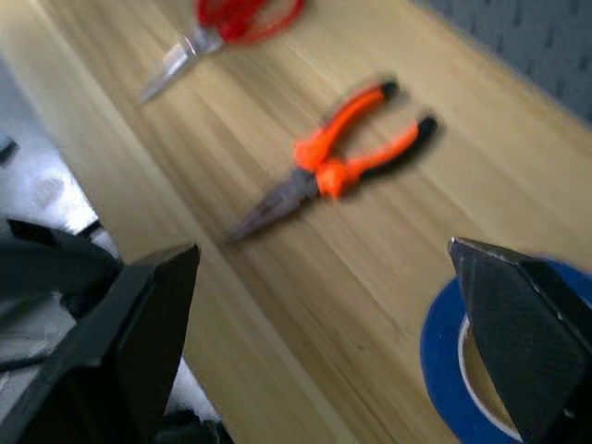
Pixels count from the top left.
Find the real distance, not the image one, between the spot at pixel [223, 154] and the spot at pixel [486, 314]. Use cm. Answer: 19.8cm
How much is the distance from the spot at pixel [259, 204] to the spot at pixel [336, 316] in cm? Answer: 8.3cm
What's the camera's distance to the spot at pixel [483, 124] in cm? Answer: 22.9cm
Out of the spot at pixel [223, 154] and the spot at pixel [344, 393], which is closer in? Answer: the spot at pixel [344, 393]
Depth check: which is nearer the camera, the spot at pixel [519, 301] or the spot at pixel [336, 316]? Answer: the spot at pixel [519, 301]
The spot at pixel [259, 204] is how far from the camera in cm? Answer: 23.2cm
